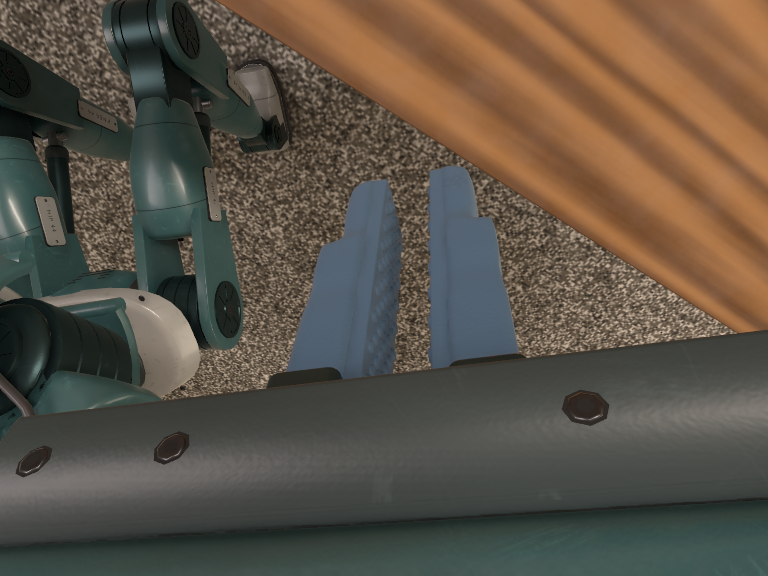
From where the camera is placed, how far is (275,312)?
5.236 ft

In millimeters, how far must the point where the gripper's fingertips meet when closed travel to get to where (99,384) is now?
287

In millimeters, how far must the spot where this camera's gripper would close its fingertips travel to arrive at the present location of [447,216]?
31

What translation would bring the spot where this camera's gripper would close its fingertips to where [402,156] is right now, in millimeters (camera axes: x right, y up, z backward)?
(35, 290, -1114)

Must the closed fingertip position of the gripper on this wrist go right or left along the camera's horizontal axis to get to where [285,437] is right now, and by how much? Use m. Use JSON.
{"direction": "left", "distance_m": 0.021}

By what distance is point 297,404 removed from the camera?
0.224 feet

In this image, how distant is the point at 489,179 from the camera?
1287mm

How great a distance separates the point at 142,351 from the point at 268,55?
2.389 ft

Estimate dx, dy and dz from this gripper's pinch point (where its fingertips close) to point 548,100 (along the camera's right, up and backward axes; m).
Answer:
(0.115, 0.118, -0.251)

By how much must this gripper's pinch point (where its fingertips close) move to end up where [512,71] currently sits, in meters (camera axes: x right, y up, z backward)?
(0.086, 0.136, -0.240)

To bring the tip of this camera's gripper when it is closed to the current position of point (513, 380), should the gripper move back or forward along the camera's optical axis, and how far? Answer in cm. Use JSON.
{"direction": "back", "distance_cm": 8.7}

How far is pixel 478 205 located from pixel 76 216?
3.509ft

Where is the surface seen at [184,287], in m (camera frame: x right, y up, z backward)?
(-0.283, 0.001, -0.753)

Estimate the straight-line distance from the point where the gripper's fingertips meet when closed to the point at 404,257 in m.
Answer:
1.29

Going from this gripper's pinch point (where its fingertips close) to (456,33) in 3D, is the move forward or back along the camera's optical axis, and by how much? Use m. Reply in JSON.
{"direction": "forward", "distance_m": 0.227}

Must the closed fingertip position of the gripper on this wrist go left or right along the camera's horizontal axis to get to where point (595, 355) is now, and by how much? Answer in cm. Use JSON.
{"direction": "right", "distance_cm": 1.6}

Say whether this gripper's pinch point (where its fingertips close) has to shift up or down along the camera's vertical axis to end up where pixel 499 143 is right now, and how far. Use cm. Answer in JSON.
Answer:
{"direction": "up", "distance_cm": 9.2}

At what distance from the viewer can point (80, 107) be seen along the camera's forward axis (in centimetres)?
92.6

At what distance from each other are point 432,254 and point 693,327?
1.67 meters

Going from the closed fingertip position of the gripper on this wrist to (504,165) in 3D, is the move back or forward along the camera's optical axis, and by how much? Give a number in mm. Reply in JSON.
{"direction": "forward", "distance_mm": 285}
